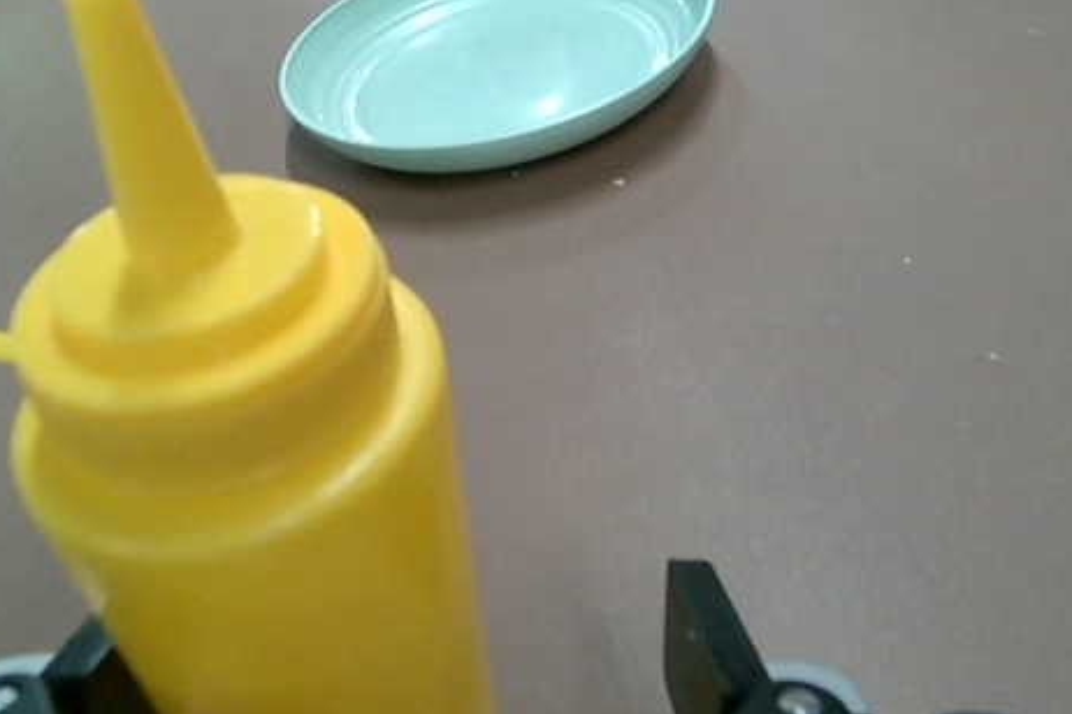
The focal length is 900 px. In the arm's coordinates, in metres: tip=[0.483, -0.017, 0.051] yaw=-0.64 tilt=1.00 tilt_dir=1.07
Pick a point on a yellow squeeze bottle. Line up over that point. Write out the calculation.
Yellow squeeze bottle: at (261, 464)
Going straight down, the gripper lands at: (500, 711)
Gap right in the image ≈ 0.006 m (measured in the arm's xy plane; from this camera angle, the point appears left of the landing spot)
Gap up in the image ≈ -0.035 m (measured in the arm's xy plane; from this camera angle, the point appears above the landing spot)
Image right, in the arm's axes = (cos(yaw), sin(yaw)) = (cos(-0.64), sin(-0.64)) = (0.802, -0.597)
Image up, in the arm's axes = (-sin(yaw), cos(yaw)) = (0.597, 0.802)
Move = gap right * image right + gap up * image up = 0.006 * (0.802, -0.597) + (-0.035) * (0.597, 0.802) = (-0.016, -0.032) m
Goal = tip + move = (0.483, -0.017) + (-0.016, -0.032) = (0.467, -0.049) m
Length of the move = sqrt((-0.016)^2 + (-0.032)^2) = 0.036 m
Lined up already (within 0.02 m)? 0.036 >= 0.02, so no
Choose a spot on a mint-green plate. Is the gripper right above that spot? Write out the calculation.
Mint-green plate: at (502, 52)
Going straight down, the gripper lands at: (500, 711)
Gap right in the image ≈ 0.007 m
Gap up in the image ≈ 0.299 m
Image right, in the arm's axes = (cos(yaw), sin(yaw)) = (cos(-0.64), sin(-0.64)) = (0.802, -0.597)
Image up, in the arm's axes = (-sin(yaw), cos(yaw)) = (0.597, 0.802)
Move = gap right * image right + gap up * image up = 0.007 * (0.802, -0.597) + 0.299 * (0.597, 0.802) = (0.184, 0.236) m
Goal = tip + move = (0.483, -0.017) + (0.184, 0.236) = (0.667, 0.219) m
Length of the move = sqrt(0.184^2 + 0.236^2) = 0.299 m
Lined up (within 0.02 m)? 0.299 >= 0.02, so no
